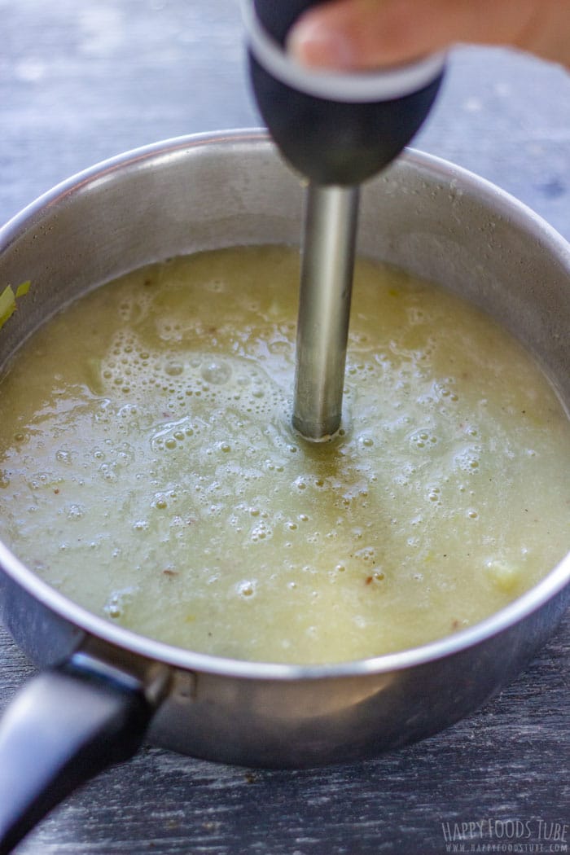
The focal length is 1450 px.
In this picture, how far from the camera is the stainless steel blender shaft at 323,307?
1) 601 millimeters
2) 1213 millimeters
3) 298 millimeters
1
Depth-wise, the point at 110,673 or the point at 92,484: which comes first?
1) the point at 110,673
2) the point at 92,484
1
If you measured straight from the point at 238,358 to the stainless steel blender shaft at 323,307 with a ruler, what would you get?
1) 33 millimeters
2) 116 millimeters
3) 219 millimeters
4) 61 millimeters
2
